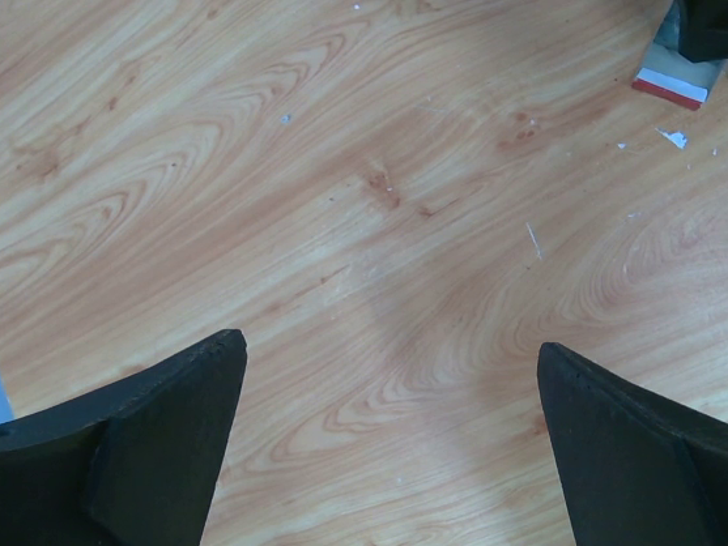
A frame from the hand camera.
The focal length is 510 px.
(1) Figure out whether the surface at (689, 426) or the surface at (114, 171) is nearer the camera.
Solution: surface at (689, 426)
(2) The surface at (626, 289) vs the surface at (265, 129): is the first one nearer the camera?
Solution: yes
(3) Depth estimate for the surface at (492, 79), please. [centimeters] Leave out the unit.
Solution: 30.1
(4) Give the range difference of the surface at (220, 274) relative to the surface at (192, 470). [centimeters] Leave out the unit.
Solution: 23.0
